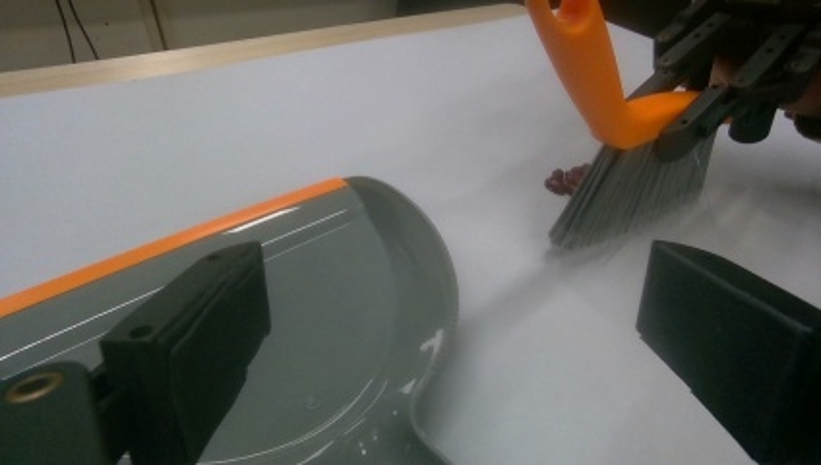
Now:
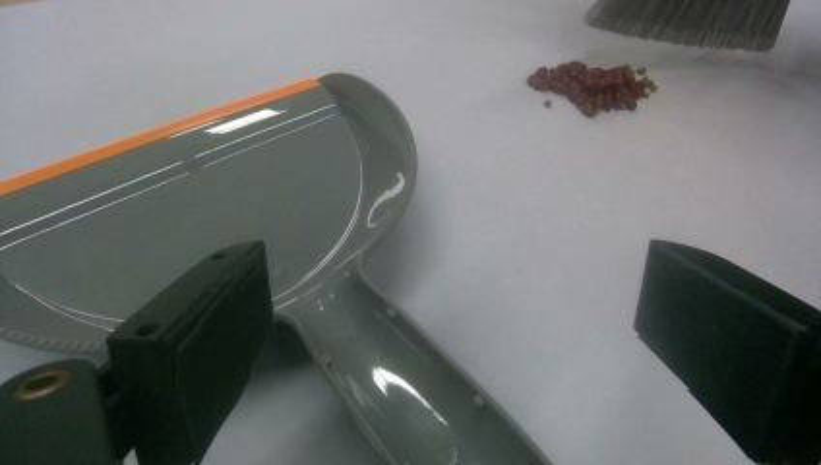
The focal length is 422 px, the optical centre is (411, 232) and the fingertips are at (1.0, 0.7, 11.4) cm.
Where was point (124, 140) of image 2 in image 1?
[144, 245]
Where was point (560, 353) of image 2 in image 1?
out of view
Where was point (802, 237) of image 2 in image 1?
out of view
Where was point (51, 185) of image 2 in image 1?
[63, 300]
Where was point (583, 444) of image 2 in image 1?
out of view
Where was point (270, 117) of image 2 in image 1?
[295, 217]
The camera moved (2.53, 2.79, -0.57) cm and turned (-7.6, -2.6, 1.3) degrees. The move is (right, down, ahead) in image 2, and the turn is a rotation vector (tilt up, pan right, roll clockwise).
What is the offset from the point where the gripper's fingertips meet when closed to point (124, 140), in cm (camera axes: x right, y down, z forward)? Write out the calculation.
Match in image 1: (144, 245)
Lens distortion: small
Without the rotation = (144, 245) rotated by (7.6, 2.6, -1.3) degrees = (169, 195)
Disparity in y = 195 - 140 = 55 px
Pixels from centre = 195 - 232 = -37 px
Depth = (focal length * move down - pixels from centre * move ahead) / disparity = (422 * 2.79 - (-37) * (-0.57)) / 55 = (1177.38 - 21.09) / 55 = 1156.29 / 55 = 21.0 cm
Right of the camera ~ -14.4 cm
Down from the camera ~ -4.7 cm
From the fingertips = (right, down, depth) - fingertips = (-14.4, -4.7, 21.0) - (1.0, 0.7, 11.4) = (-15.4, -5.4, 9.6) cm
Between the fingers? no
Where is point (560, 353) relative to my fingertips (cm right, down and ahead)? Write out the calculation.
Match in image 1: out of view, so can't triangulate
Estimated depth ~ 15.6 cm
Right of the camera = (x - centre x) * depth / focal length = (560 - 411) * 15.6 / 422 = 5.5 cm
Down from the camera = (y - centre y) * depth / focal length = (353 - 232) * 15.6 / 422 = 4.5 cm
From the fingertips = (right, down, depth) - fingertips = (5.5, 4.5, 15.6) - (1.0, 0.7, 11.4) = (4.5, 3.8, 4.2) cm
Between the fingers? no
